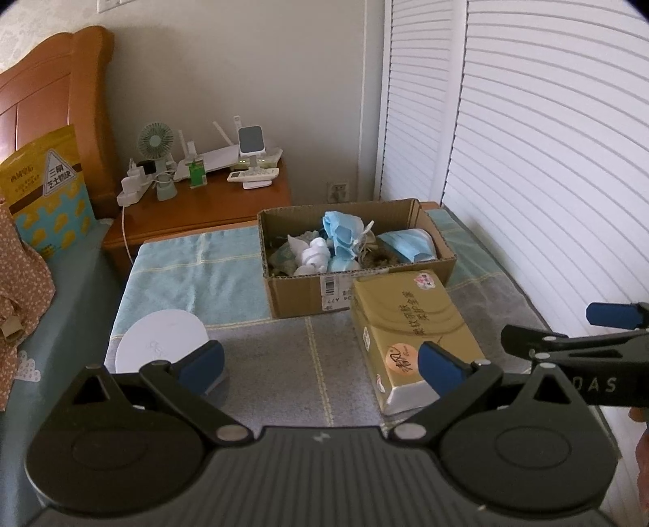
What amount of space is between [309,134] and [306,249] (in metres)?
0.712

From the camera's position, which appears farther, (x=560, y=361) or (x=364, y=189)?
(x=364, y=189)

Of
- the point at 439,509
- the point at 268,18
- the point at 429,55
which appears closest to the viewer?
the point at 439,509

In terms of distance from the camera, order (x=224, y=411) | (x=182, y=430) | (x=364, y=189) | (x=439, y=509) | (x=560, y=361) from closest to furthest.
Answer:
(x=439, y=509)
(x=182, y=430)
(x=560, y=361)
(x=224, y=411)
(x=364, y=189)

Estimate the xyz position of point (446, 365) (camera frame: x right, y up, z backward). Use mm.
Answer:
(48, -36, -105)

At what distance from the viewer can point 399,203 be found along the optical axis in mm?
418

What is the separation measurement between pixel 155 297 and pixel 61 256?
1.586ft

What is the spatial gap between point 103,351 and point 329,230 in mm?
616

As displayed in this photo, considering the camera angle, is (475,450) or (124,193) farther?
(124,193)

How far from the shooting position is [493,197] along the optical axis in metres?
0.421

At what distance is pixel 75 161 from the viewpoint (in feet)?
1.834

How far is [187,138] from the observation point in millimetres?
830

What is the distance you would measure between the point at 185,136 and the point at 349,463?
3.301 feet

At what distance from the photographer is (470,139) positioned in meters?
0.445

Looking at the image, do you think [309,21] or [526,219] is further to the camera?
[309,21]

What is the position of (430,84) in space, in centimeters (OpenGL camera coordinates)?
(25.1, 43.2, -56.5)

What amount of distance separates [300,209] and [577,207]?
36.4cm

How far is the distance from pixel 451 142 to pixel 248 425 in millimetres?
558

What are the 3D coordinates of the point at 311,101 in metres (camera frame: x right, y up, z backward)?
(-0.030, 0.541, -0.849)

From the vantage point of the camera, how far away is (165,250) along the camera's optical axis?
450 millimetres

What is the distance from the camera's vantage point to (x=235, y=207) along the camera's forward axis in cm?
65.8

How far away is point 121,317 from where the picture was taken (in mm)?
344

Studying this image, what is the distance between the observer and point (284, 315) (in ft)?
1.123
